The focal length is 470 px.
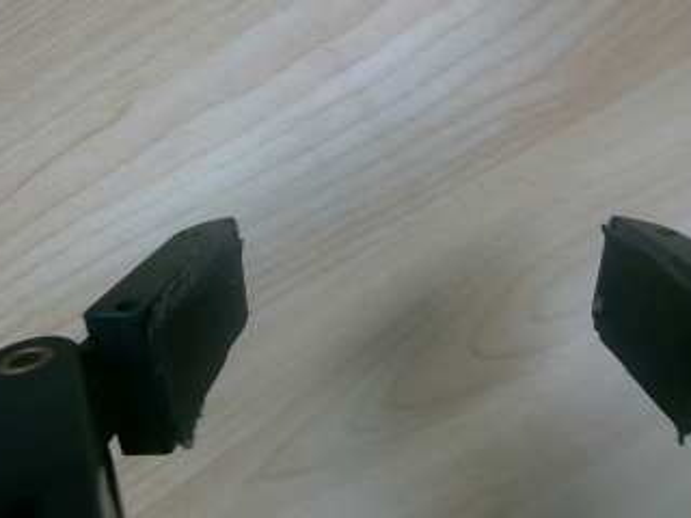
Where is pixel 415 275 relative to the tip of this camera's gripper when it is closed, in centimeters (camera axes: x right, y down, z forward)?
(0.7, 1.0, 4.0)

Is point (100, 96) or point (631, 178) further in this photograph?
point (100, 96)

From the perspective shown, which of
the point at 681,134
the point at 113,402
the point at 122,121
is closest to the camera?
the point at 113,402

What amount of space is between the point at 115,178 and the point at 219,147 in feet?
0.122

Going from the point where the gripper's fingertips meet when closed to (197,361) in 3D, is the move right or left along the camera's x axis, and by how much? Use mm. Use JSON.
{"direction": "left", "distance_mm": 40}

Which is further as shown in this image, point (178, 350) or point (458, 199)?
point (458, 199)

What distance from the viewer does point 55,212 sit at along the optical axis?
0.169 meters

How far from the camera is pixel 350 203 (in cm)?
15.2

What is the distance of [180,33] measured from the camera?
0.546 ft

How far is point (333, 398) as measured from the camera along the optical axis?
0.484 ft

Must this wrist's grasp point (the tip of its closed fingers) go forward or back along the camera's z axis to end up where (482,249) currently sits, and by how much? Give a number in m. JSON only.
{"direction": "forward", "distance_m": 0.037}

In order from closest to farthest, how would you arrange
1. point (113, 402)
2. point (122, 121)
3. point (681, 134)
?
1. point (113, 402)
2. point (681, 134)
3. point (122, 121)

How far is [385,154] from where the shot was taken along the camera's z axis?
0.151 metres

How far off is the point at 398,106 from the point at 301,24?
0.145ft

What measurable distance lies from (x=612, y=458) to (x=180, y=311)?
12.9cm

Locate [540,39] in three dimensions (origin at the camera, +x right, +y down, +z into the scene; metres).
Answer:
(0.063, -0.071, 0.146)

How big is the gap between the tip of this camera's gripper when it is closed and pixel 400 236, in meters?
0.042

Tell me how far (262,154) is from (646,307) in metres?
0.121

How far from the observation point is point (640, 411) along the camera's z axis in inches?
5.19

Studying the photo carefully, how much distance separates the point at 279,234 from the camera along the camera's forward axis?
155 millimetres

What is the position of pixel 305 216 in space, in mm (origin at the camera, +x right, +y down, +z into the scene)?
(-13, -14, 154)

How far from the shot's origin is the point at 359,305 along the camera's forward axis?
0.488ft

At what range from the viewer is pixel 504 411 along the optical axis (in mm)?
139

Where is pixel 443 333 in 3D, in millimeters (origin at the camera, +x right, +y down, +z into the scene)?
(31, 23, 144)

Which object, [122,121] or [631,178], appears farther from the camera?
[122,121]

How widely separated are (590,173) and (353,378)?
3.87 inches

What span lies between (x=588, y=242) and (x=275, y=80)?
114mm
